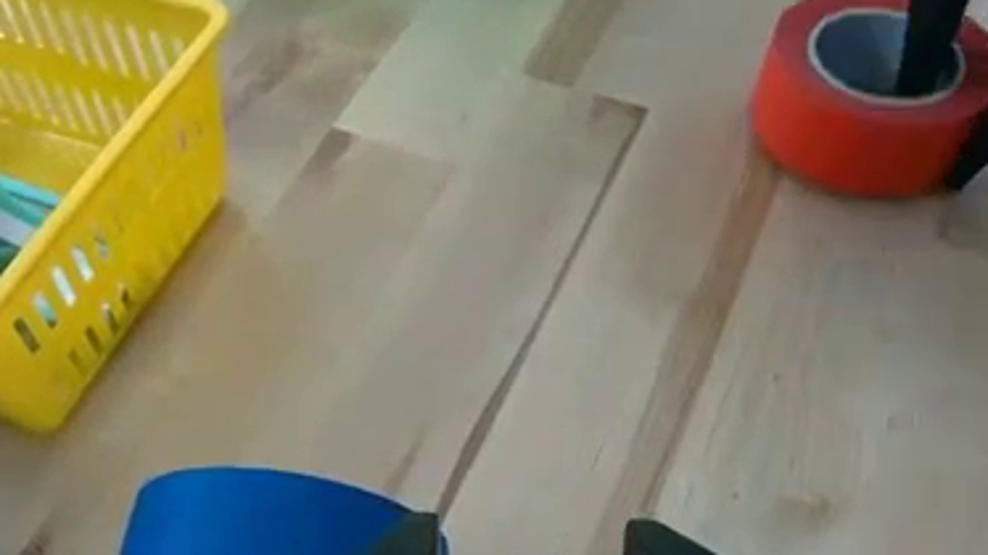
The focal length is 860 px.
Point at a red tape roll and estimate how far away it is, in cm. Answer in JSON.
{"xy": [859, 141], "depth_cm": 22.2}
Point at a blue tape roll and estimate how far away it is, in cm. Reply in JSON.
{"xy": [244, 537], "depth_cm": 13.6}
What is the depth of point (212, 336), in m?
0.228
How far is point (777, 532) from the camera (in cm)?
19.3
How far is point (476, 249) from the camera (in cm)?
23.8
